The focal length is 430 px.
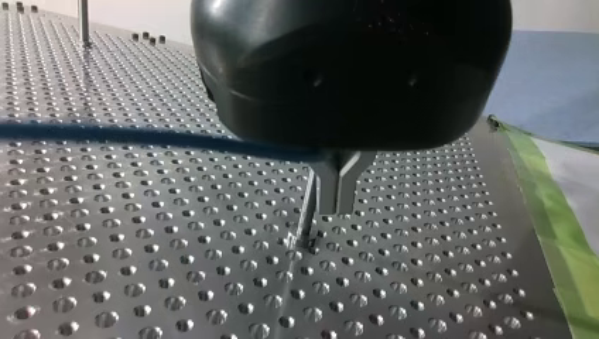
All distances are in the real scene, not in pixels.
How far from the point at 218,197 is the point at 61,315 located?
0.128m

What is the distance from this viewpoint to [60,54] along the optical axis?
520mm

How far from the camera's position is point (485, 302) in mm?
239

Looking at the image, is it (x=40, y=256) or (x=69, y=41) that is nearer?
(x=40, y=256)

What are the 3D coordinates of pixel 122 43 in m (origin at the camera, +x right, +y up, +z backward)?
(-0.267, 0.205, -0.632)

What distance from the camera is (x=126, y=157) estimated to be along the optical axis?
31.4 centimetres

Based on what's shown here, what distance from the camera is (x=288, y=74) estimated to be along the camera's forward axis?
79 mm

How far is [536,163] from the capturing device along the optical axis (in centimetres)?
48.5

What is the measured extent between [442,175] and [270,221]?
196mm

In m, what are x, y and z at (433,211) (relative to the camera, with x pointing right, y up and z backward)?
(0.097, -0.021, -0.325)

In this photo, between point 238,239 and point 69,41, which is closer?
point 238,239

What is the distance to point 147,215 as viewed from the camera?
25.2 centimetres

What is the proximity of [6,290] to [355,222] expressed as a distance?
19.4cm

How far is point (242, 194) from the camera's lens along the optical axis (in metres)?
0.297

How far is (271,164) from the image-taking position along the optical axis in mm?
347

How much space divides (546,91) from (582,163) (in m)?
0.279

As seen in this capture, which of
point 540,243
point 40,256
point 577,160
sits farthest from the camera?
point 577,160

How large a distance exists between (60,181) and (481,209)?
30.3 cm

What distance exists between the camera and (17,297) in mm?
181

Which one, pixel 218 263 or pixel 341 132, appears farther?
pixel 218 263

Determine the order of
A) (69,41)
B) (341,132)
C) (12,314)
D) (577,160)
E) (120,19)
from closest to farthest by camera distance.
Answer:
(341,132), (12,314), (577,160), (69,41), (120,19)

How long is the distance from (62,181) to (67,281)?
96 mm

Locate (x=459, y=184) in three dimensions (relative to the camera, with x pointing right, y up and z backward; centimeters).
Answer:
(13.9, -0.1, -38.4)
